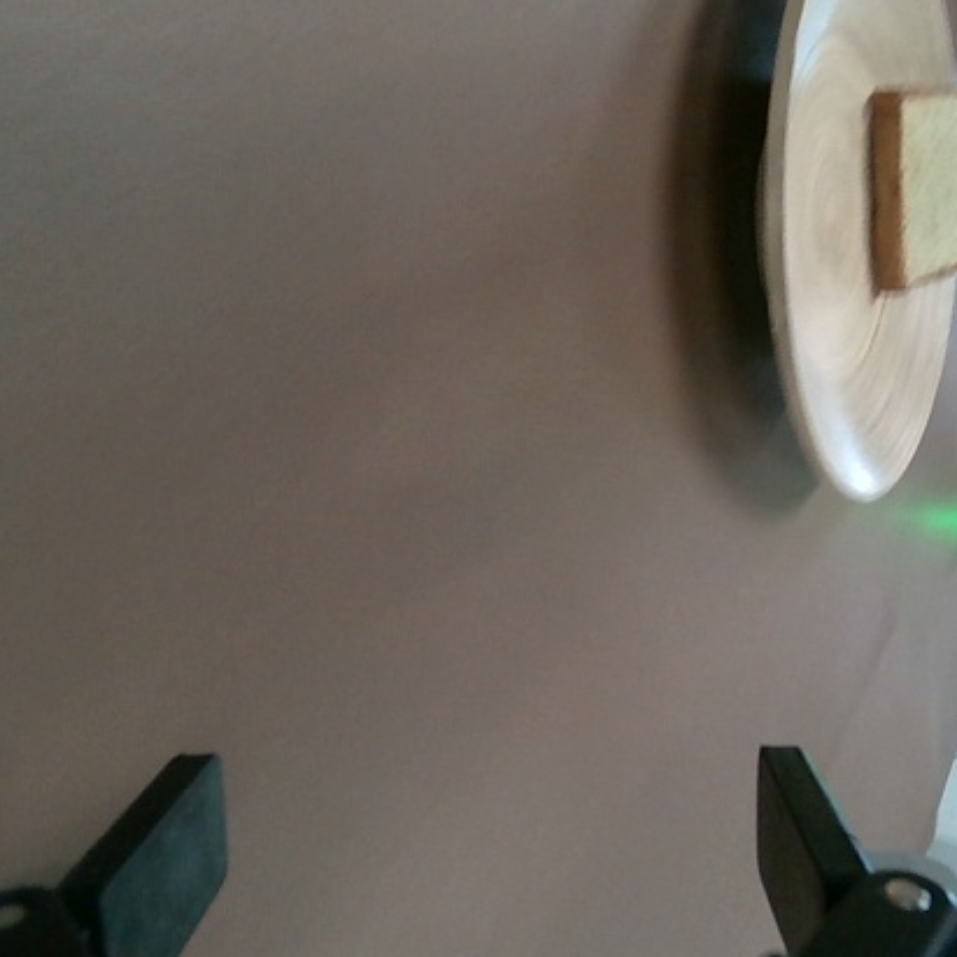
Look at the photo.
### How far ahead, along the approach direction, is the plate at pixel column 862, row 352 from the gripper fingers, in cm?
Approximately 34.2 centimetres.

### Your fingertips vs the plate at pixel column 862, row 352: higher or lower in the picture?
Lower.

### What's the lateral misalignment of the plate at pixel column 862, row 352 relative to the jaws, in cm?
18.1 centimetres right.

